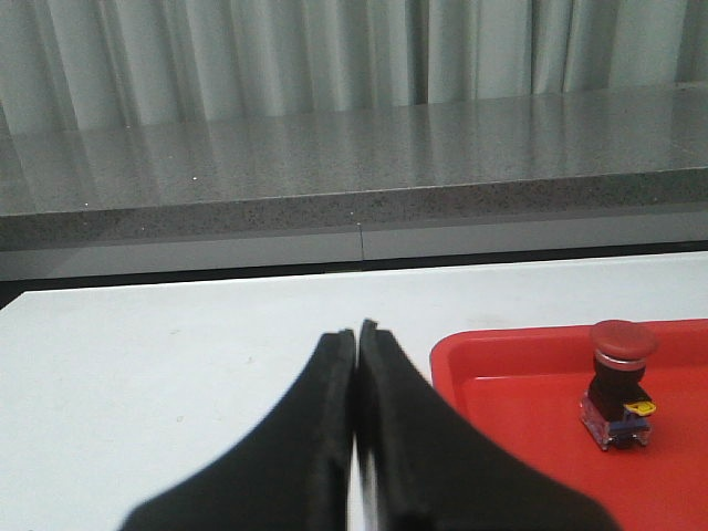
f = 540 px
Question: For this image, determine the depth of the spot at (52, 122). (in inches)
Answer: 46.5 in

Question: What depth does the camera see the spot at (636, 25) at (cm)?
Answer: 114.8 cm

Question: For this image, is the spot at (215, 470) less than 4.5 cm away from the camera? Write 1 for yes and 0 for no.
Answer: 0

